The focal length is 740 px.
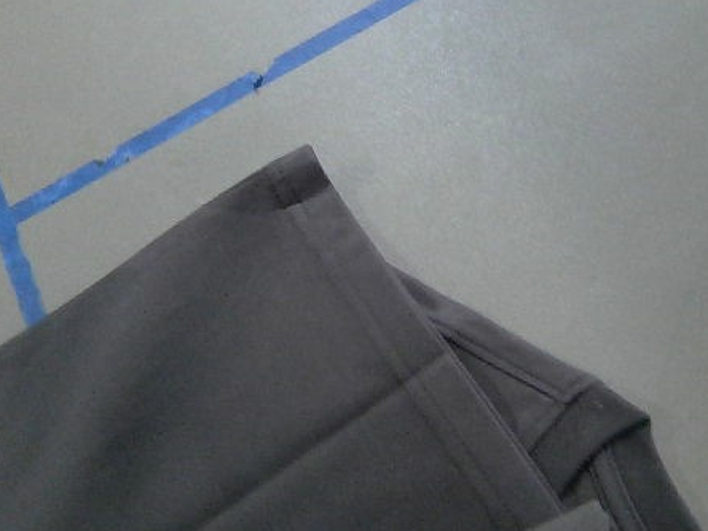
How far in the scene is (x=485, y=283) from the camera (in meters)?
0.27

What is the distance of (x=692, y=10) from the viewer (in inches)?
11.74

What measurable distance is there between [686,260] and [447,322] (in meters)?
0.09

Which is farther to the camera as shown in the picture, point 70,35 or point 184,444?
point 70,35

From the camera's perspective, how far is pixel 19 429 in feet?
0.95

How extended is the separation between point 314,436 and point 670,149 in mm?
173

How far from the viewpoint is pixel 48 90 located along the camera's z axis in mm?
349

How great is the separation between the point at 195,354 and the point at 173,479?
0.151ft

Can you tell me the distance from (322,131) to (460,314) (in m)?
0.10

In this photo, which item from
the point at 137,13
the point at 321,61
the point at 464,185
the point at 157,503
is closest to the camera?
the point at 157,503

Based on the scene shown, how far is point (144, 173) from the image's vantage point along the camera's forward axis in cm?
32.2

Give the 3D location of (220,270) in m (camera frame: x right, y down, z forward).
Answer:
(-0.053, 0.002, 0.297)

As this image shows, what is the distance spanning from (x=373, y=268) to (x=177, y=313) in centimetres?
7.9

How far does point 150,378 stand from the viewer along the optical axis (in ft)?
0.94

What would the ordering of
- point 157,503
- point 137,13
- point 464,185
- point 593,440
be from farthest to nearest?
point 137,13 > point 464,185 > point 157,503 > point 593,440

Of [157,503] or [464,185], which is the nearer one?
[157,503]

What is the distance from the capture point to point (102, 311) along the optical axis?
0.984ft

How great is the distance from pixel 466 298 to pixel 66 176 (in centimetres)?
18.3

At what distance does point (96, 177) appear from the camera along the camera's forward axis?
1.068 feet

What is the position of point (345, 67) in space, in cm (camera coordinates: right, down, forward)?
(-0.4, -8.5, 32.1)

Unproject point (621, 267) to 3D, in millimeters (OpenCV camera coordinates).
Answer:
(98, 1, 265)

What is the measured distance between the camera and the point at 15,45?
0.36 m

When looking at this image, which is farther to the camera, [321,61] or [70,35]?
[70,35]
